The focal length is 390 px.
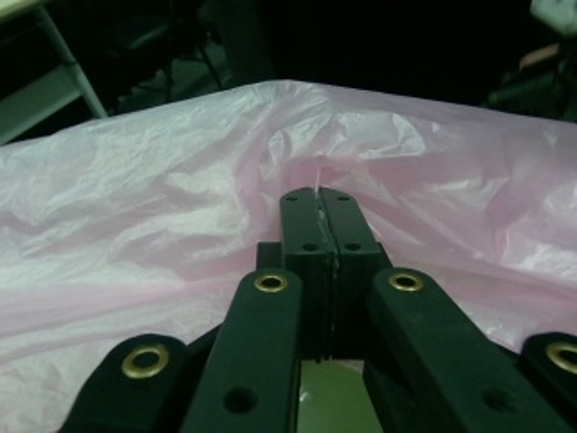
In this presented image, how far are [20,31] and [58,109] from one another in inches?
14.88

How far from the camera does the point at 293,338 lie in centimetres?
6.1

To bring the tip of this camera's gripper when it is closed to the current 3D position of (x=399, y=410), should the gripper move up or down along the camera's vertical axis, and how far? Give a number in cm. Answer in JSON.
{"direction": "down", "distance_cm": 2.7}

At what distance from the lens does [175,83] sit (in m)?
2.227

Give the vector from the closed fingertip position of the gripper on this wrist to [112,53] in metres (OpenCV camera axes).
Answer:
(-0.794, -0.737, 1.606)

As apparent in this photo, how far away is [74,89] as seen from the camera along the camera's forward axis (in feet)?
5.887

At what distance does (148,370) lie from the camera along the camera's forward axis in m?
0.056

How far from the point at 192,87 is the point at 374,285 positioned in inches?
89.74

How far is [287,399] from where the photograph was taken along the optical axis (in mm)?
50

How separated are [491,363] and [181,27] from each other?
2.018m

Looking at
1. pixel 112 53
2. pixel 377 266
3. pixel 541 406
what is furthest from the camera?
pixel 112 53

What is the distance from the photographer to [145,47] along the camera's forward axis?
1708 millimetres

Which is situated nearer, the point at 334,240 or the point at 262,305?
the point at 262,305

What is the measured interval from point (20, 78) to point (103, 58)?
36.6 centimetres

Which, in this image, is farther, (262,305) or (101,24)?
(101,24)

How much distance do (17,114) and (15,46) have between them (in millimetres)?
302

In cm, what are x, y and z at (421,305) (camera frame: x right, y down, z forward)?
(2.3, 1.5, 6.8)

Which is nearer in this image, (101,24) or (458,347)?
(458,347)

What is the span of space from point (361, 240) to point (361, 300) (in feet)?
0.042

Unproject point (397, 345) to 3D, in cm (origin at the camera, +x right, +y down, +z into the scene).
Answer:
(1.8, 2.1, 6.4)

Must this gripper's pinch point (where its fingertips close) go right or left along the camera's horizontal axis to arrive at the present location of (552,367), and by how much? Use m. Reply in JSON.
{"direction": "right", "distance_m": 0.029}

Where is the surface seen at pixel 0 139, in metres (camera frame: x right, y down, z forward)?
(-1.199, -0.320, 1.592)

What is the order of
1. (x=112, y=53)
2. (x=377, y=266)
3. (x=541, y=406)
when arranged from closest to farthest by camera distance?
(x=541, y=406) < (x=377, y=266) < (x=112, y=53)

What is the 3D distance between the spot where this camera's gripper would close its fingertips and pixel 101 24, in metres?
2.187

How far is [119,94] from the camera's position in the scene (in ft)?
6.930

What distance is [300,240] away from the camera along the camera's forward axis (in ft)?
0.282

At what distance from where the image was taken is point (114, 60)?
1781 mm
